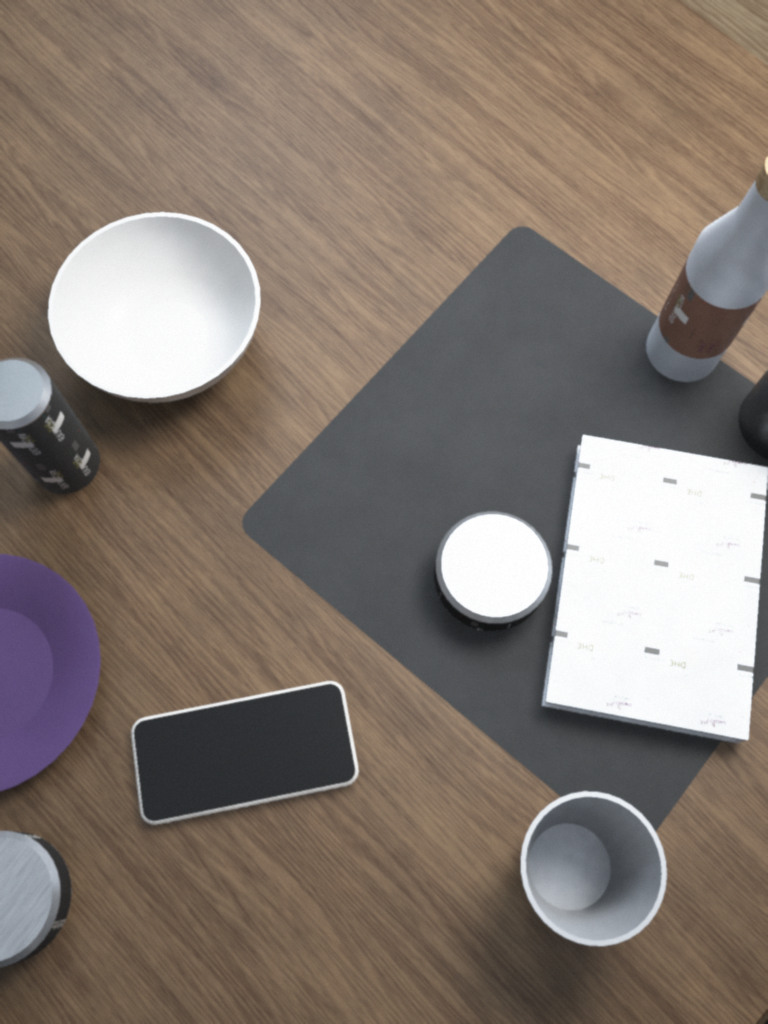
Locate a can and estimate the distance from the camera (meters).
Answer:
[492, 571], 0.737 meters

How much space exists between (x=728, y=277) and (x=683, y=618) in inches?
9.56

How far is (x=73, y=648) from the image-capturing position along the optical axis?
2.431 feet

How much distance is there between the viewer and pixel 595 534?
2.493 ft

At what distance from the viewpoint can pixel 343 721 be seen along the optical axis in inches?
28.67

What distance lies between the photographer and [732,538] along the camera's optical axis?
759 millimetres

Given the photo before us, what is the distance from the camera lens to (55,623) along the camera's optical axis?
2.459ft

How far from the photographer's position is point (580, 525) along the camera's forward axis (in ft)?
2.501

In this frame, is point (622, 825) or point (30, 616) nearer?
point (622, 825)

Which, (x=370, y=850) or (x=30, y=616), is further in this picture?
(x=30, y=616)

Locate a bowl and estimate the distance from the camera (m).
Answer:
(155,307), 0.842 m

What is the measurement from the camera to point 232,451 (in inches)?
31.69

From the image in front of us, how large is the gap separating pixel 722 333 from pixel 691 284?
5.2cm

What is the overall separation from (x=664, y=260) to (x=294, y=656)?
0.457 meters

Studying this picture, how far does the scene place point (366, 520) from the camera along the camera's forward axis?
786mm

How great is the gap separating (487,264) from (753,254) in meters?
0.249

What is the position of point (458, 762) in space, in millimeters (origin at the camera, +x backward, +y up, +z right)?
(-727, -180, 53)

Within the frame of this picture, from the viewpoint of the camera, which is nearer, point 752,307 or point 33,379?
point 33,379

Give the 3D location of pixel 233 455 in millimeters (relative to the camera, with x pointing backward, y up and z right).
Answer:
(-804, 45, -119)
